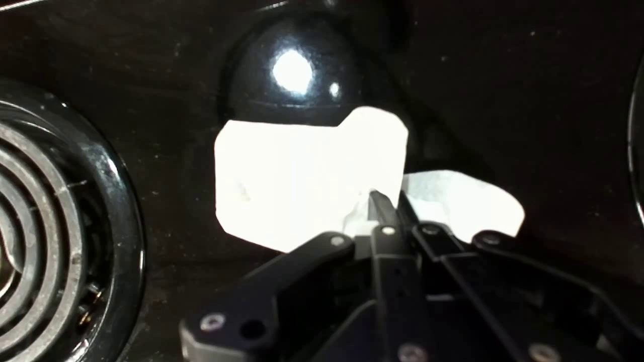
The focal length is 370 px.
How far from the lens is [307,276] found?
10.3cm

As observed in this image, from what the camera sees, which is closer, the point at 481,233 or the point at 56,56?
the point at 481,233

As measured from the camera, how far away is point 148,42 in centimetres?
18.8

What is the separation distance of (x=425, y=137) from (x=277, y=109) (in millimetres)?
73

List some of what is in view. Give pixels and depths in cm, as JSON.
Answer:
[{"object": "coil burner", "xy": [71, 231], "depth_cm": 18.2}, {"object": "white cloth", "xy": [302, 175], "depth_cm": 17.3}]

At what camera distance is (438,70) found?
174 mm

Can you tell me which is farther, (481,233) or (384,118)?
(384,118)

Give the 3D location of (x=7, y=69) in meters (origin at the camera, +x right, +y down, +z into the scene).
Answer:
(-0.168, -0.060, 0.197)

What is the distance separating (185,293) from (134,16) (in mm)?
144

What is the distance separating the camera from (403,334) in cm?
7.2

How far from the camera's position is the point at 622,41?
164mm

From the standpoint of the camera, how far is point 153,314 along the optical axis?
0.191 metres

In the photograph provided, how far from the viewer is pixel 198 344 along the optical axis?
7.8 cm

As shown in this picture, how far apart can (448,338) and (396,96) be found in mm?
121

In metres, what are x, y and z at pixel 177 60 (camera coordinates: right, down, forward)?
(-0.074, -0.062, 0.187)

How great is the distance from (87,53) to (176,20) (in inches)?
1.99

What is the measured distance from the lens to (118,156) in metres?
0.192
